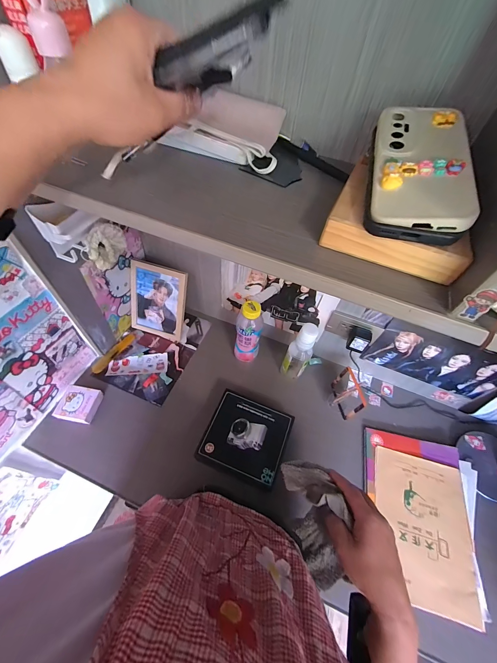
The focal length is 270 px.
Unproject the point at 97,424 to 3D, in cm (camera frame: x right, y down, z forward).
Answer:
(-35.6, 22.0, 64.2)

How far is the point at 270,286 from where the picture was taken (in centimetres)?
64.7

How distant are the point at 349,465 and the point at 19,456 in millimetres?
807

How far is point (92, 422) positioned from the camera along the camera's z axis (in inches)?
25.28

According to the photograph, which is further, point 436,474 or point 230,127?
point 436,474

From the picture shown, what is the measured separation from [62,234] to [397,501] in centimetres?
82.4

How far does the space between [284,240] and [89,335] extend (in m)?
0.532

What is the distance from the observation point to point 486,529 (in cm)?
61.1

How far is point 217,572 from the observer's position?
24.4 cm

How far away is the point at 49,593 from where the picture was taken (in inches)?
6.94

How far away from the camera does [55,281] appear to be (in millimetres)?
528

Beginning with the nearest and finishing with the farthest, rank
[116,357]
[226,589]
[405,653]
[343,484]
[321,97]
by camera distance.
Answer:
1. [226,589]
2. [405,653]
3. [321,97]
4. [343,484]
5. [116,357]

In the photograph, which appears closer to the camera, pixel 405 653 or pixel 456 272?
pixel 456 272

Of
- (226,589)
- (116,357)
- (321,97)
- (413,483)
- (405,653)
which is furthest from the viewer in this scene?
(116,357)

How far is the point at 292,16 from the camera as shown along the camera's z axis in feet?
1.009

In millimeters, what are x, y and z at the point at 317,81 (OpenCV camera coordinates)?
(87, -314, 341)

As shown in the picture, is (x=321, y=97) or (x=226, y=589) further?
(x=321, y=97)

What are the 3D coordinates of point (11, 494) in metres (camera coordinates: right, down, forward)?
(-0.533, 0.367, 0.612)

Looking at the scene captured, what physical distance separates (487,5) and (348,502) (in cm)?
56.9

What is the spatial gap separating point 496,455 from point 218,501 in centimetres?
75.7

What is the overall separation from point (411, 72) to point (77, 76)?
1.134 feet

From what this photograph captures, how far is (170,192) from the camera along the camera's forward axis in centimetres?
36.7

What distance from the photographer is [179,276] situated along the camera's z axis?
0.688 metres
